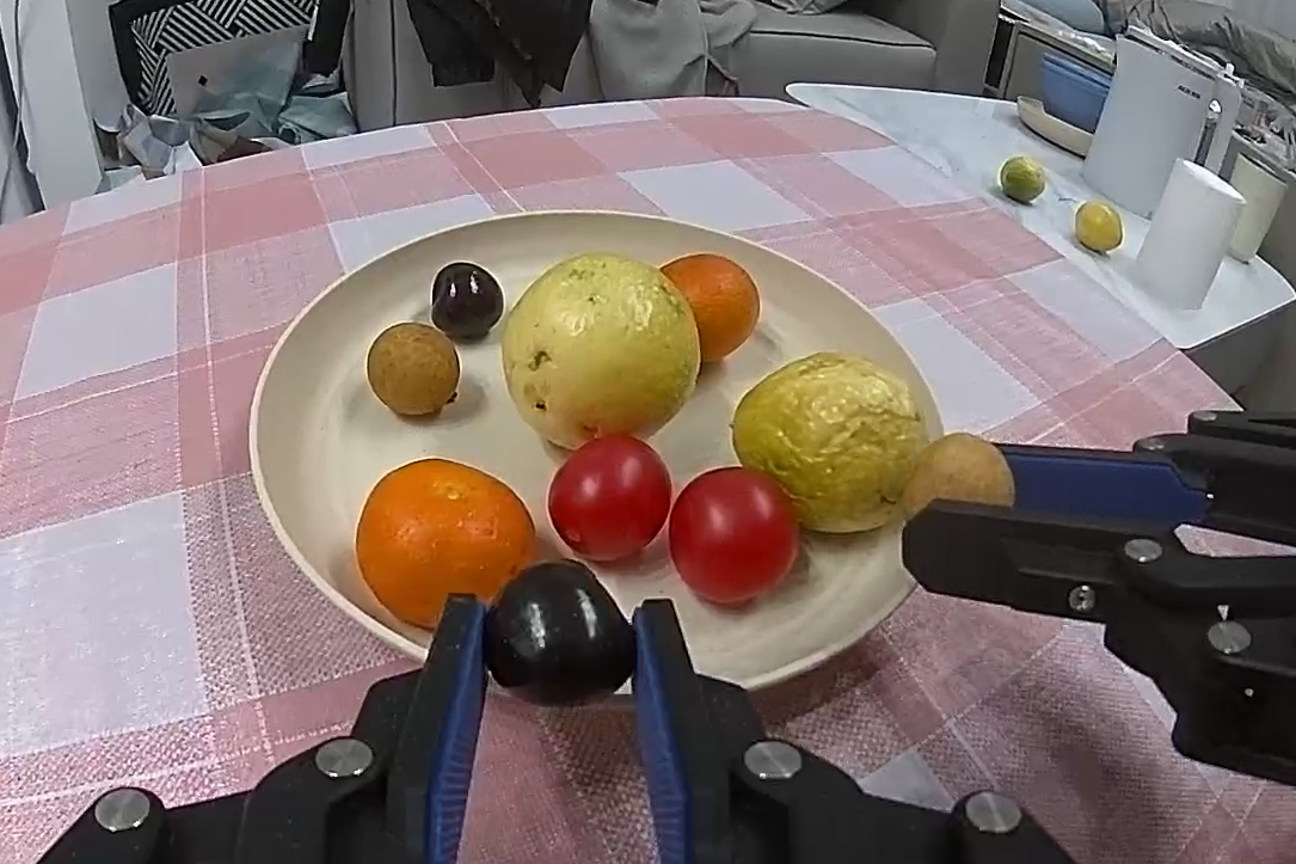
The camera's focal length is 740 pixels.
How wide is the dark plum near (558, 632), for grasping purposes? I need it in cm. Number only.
2.4

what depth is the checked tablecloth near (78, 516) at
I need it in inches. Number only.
7.4

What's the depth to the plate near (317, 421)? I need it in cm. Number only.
20.8

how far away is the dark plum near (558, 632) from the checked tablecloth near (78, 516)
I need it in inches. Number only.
6.5

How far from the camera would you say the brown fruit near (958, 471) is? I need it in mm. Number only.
132

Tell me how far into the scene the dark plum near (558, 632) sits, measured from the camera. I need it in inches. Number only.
4.4

